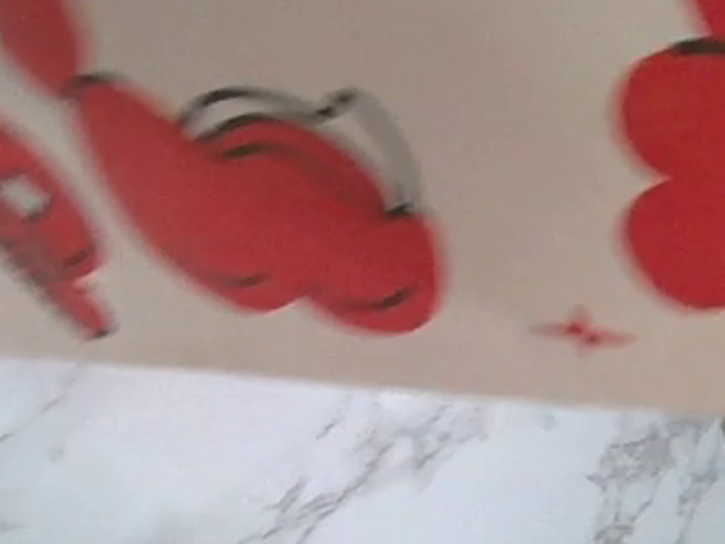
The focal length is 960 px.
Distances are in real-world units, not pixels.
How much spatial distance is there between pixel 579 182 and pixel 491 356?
0.109ft

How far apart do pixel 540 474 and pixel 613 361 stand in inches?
12.47

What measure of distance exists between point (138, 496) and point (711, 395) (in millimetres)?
199

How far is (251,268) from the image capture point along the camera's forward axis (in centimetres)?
14.2

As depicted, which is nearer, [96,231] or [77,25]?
[77,25]

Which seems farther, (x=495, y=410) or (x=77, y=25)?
(x=495, y=410)

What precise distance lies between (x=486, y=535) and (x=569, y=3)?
330 millimetres

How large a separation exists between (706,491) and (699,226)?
0.495 meters

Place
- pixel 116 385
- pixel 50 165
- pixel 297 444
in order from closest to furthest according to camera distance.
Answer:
pixel 50 165 < pixel 116 385 < pixel 297 444

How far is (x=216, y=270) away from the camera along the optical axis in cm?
14.8

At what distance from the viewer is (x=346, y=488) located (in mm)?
330

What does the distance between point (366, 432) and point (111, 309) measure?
0.173 meters

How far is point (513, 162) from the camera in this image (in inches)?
4.03

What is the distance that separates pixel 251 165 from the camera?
126 mm

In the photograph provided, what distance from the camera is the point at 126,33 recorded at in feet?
0.407

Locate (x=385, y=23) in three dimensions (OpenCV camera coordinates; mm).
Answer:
(3, -25, 100)

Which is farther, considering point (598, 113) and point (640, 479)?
point (640, 479)

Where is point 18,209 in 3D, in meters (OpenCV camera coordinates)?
(-0.060, -0.011, 0.173)

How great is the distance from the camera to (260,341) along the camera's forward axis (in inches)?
6.10

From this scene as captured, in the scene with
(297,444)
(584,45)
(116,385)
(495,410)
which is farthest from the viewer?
(495,410)

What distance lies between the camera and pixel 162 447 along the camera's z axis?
0.277 metres

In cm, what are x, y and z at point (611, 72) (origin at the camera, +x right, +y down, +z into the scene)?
(2.3, -1.9, 8.9)

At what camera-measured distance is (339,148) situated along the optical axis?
11.5 centimetres
